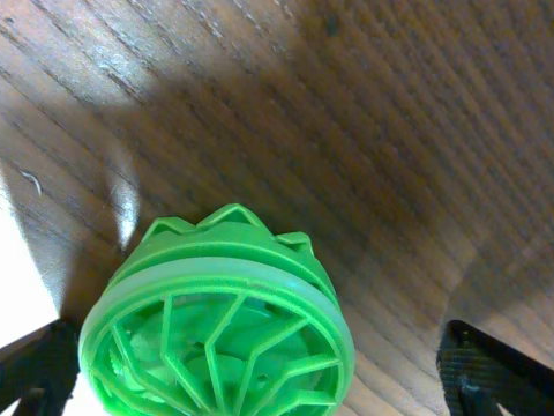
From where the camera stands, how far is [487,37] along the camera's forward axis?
0.067 meters

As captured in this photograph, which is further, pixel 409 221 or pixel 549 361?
pixel 549 361

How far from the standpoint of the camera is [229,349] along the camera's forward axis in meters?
0.067

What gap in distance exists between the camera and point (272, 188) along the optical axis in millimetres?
78

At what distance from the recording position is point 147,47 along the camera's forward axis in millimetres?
63

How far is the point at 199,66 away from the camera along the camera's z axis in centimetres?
6.5

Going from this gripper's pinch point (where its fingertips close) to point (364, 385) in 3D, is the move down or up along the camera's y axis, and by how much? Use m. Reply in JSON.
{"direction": "down", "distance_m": 0.018}

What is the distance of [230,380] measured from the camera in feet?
0.216

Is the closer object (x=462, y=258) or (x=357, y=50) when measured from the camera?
(x=357, y=50)

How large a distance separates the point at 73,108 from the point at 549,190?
99 millimetres

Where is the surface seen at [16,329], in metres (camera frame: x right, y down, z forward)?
(-0.067, 0.031, 0.091)

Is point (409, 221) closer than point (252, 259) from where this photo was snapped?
No

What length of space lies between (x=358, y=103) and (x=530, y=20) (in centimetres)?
3.1

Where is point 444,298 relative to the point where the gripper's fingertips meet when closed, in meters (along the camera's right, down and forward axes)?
(0.049, -0.011, 0.002)

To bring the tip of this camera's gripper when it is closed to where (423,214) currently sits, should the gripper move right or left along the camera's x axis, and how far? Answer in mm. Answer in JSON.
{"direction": "right", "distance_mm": 39}

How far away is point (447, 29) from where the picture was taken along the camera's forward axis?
0.066 metres

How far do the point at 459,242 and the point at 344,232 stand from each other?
27 mm

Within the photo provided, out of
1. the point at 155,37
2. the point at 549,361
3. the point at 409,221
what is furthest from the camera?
the point at 549,361

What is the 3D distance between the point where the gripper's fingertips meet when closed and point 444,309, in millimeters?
51

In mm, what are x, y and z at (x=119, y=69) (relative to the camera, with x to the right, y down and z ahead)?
(-28, -24, 64)

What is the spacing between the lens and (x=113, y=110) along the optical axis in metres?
0.067

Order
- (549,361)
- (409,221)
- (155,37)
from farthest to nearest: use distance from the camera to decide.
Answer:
(549,361) → (409,221) → (155,37)

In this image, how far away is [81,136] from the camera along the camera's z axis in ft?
0.227

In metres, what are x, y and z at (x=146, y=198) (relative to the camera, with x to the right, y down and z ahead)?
(-0.027, -0.002, 0.077)

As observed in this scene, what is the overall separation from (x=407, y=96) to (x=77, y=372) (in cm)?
10.3
